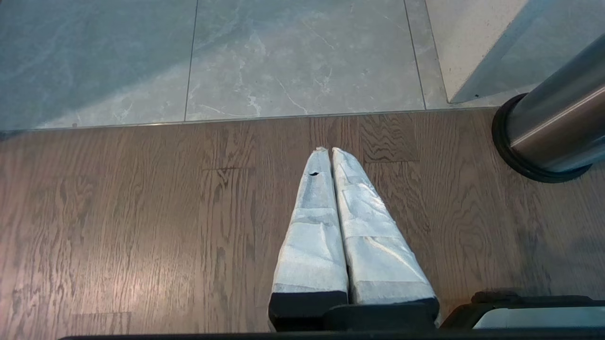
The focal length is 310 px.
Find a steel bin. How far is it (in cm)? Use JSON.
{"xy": [548, 128], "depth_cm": 60.8}
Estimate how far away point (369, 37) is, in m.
0.868
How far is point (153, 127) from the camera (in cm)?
78.7
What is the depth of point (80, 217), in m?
0.718
